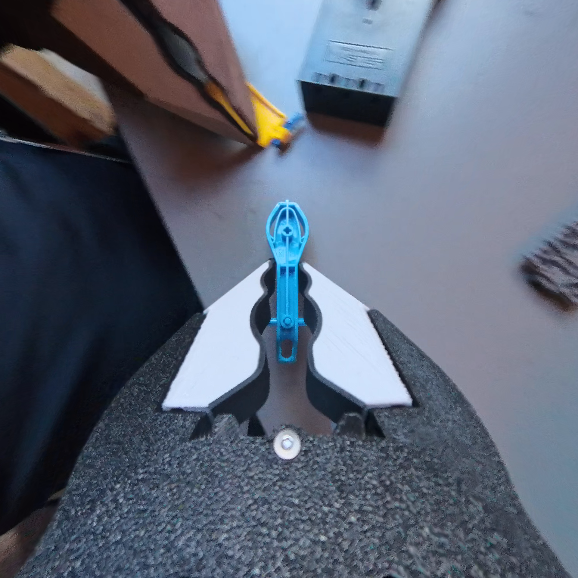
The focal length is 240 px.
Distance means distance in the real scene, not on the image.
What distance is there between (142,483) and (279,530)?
2.7 cm

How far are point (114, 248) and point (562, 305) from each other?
30.5cm

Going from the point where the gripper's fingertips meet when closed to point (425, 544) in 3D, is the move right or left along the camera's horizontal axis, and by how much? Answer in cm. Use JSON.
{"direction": "right", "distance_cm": 2.3}

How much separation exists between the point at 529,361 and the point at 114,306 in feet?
0.923

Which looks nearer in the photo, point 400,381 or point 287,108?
point 400,381

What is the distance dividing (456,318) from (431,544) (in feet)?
0.441

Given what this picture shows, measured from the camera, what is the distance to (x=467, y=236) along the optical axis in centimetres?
14.4

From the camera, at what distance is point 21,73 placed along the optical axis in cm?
61.0

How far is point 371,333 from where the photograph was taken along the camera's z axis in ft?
0.281

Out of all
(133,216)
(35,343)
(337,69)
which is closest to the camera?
(337,69)

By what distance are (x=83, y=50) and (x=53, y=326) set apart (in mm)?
162

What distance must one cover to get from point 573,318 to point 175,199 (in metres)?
0.261

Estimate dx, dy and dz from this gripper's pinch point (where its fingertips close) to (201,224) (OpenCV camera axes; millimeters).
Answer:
(-63, -33, 24)

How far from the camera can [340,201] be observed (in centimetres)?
15.7

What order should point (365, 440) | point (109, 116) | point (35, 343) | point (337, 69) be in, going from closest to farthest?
point (365, 440) → point (337, 69) → point (35, 343) → point (109, 116)

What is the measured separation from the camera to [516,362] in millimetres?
141

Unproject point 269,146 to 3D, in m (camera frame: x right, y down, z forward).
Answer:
(-0.013, -0.097, 0.166)

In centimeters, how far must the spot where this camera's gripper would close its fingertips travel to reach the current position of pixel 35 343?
17.4

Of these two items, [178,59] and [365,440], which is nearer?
[365,440]

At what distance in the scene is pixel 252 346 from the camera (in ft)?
0.262

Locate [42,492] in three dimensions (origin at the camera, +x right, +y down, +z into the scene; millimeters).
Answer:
(-187, 154, 184)

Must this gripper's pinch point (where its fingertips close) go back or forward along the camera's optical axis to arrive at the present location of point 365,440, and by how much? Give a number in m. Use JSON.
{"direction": "back", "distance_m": 0.100}

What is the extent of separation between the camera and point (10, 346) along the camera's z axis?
15.3cm

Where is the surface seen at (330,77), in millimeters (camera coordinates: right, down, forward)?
(23, -116, 133)

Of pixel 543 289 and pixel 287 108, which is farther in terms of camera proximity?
pixel 287 108

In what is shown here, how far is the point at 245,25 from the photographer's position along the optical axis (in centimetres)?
16.7

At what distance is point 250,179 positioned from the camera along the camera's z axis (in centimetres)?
16.9
